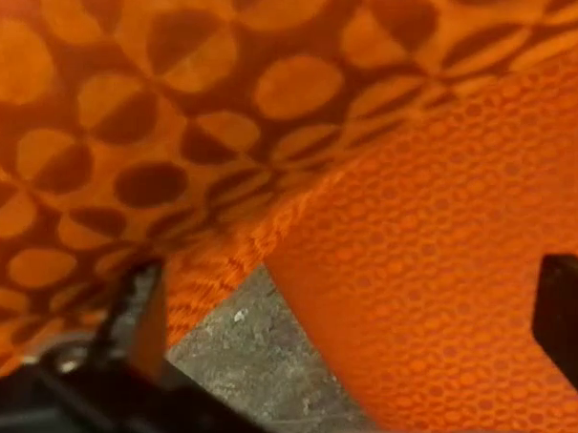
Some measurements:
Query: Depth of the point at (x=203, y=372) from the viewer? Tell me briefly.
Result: The point at (x=203, y=372) appears at a camera distance of 1.44 m.
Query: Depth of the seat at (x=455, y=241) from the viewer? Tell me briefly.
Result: The seat at (x=455, y=241) appears at a camera distance of 0.60 m.
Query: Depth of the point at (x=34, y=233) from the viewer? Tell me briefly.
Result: The point at (x=34, y=233) appears at a camera distance of 0.13 m.
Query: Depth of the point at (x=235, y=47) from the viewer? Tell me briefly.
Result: The point at (x=235, y=47) appears at a camera distance of 0.11 m.
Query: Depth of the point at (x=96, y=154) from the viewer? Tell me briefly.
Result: The point at (x=96, y=154) appears at a camera distance of 0.12 m.
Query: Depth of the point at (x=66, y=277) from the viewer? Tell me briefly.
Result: The point at (x=66, y=277) appears at a camera distance of 0.14 m.
